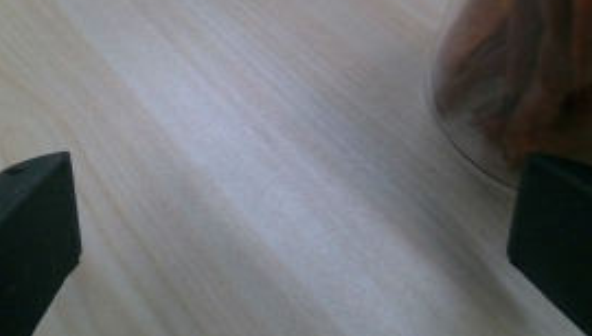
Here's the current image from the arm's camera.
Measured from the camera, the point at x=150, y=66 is 14 centimeters away.
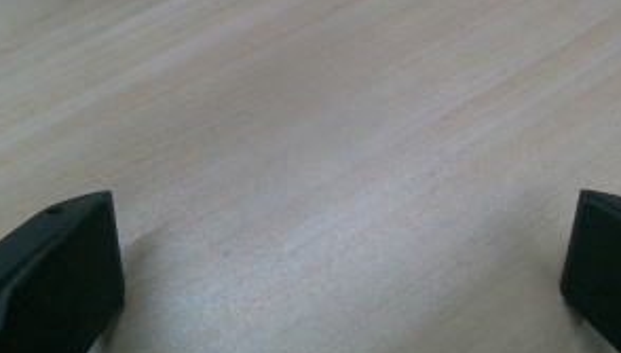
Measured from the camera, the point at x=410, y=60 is 13 centimeters away.
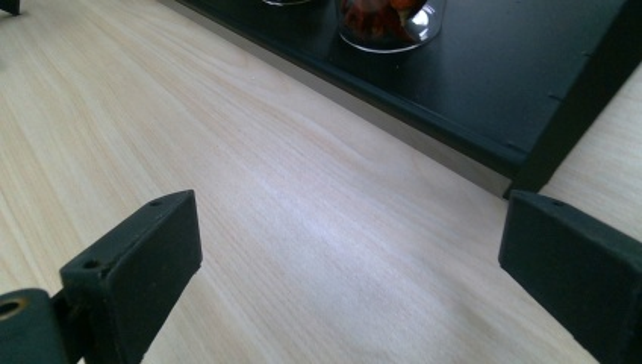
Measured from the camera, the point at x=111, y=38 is 26 centimeters away.
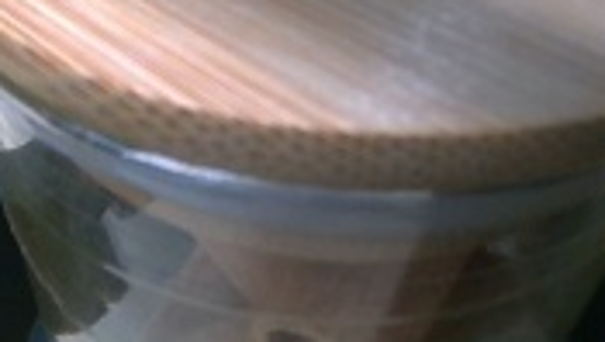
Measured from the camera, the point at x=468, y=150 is 4 centimeters away.
